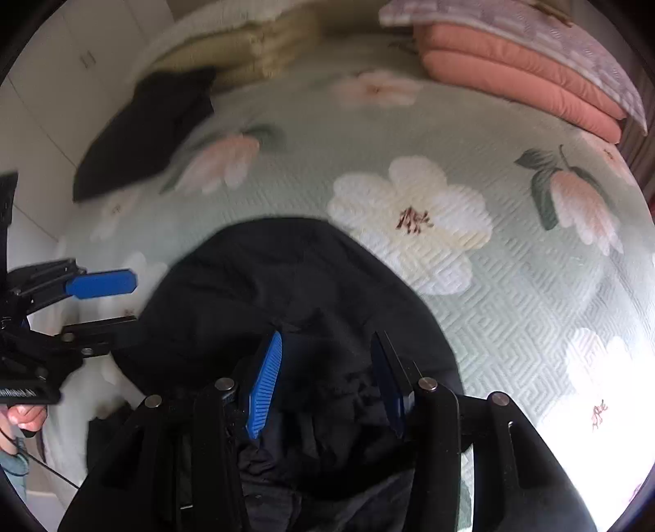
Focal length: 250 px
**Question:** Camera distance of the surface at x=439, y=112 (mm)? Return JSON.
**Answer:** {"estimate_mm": 397}

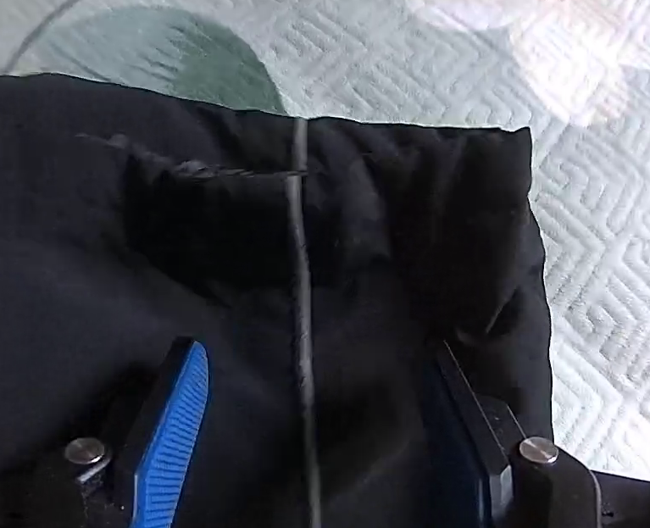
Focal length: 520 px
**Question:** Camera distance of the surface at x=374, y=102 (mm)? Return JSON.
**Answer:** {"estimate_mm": 255}

